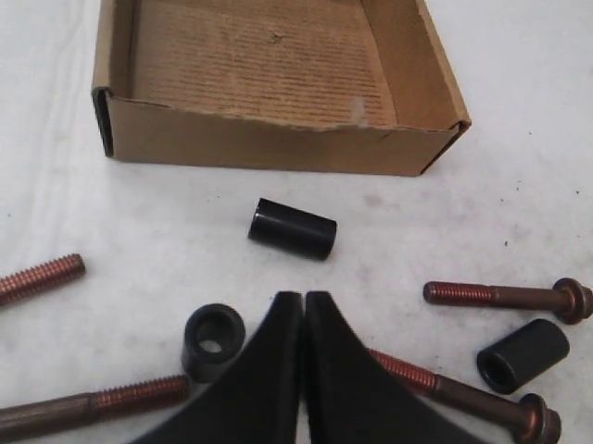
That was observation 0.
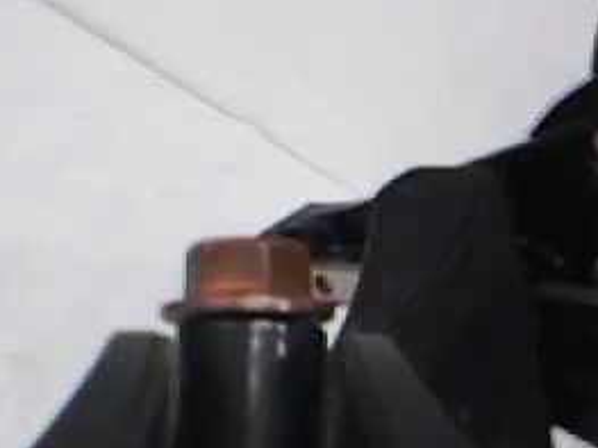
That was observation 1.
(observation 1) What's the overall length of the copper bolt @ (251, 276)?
14 millimeters
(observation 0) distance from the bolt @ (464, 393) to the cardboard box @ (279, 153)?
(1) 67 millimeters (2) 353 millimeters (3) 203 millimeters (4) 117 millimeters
4
